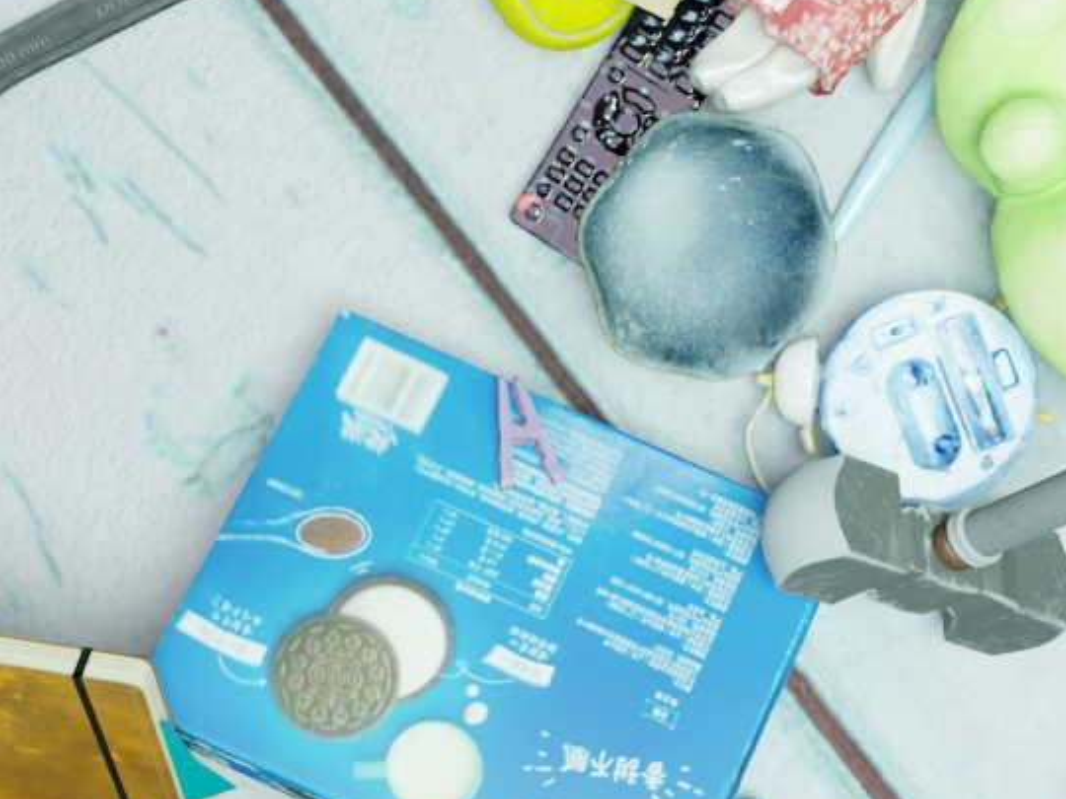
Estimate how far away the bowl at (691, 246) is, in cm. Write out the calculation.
Endpoints: (707, 111), (707, 380)
Physical span ≈ 11.3 cm
Span in the image = 380 − 111 = 269 px
Focal length ≈ 1810 px
Distance from the camera = focal length × physical span / span in the image = 1810 × 11.3 / 269 = 76.0 cm
